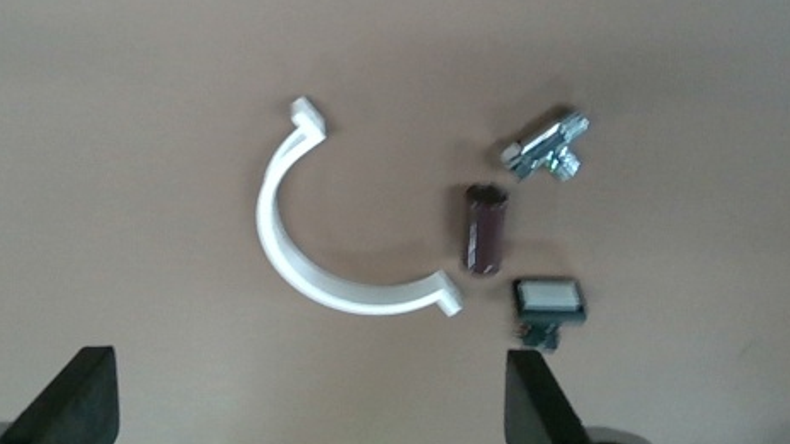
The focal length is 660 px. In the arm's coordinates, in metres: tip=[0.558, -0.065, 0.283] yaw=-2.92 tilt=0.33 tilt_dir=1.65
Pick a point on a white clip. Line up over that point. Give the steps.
White clip: at (295, 267)
Where the gripper would land: (357, 51)
Gap right in the image ≈ -0.047 m
Gap up in the image ≈ -0.162 m
Image right, in the arm's axes = (cos(yaw), sin(yaw)) = (cos(-2.92), sin(-2.92)) = (-0.976, -0.220)
Image up, in the arm's axes = (-sin(yaw), cos(yaw)) = (0.220, -0.976)
Move = gap right × image right + gap up × image up = -0.047 × (-0.976, -0.220) + (-0.162) × (0.220, -0.976) = (0.010, 0.168) m
New position = tip + move = (0.558, -0.065) + (0.010, 0.168) = (0.568, 0.103) m
Distance to move = √(0.010² + 0.168²) = 0.168 m
Lined up before the move (within 0.02 m)? 0.168 ≥ 0.02, so no
